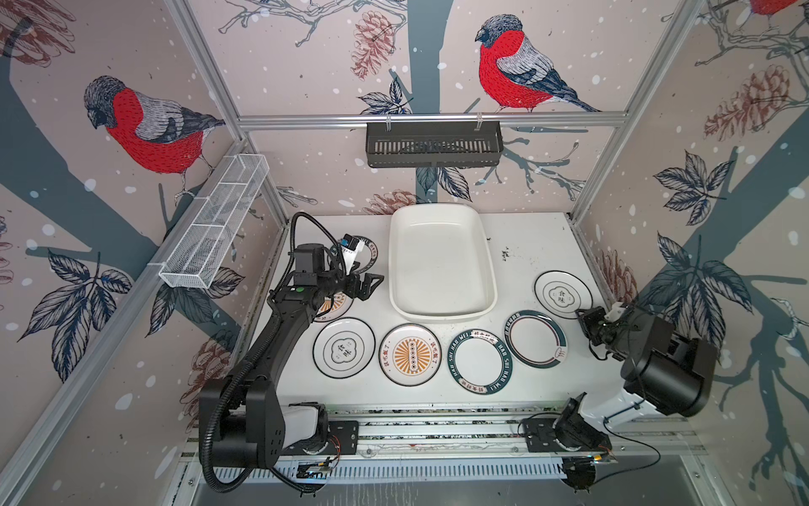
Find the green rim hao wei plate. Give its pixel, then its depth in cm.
(480, 361), 86.4 cm
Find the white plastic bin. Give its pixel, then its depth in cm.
(442, 270), 105.8 cm
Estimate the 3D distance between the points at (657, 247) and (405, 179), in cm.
80.2
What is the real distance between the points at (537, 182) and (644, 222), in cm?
38.1
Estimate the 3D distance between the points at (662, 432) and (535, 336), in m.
0.35
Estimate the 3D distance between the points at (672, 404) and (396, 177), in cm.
95.9
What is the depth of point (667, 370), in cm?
46.7
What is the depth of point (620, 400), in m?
0.53
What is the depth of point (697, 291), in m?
0.72
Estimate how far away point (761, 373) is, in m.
0.59
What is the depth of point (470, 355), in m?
0.88
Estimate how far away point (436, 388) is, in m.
0.83
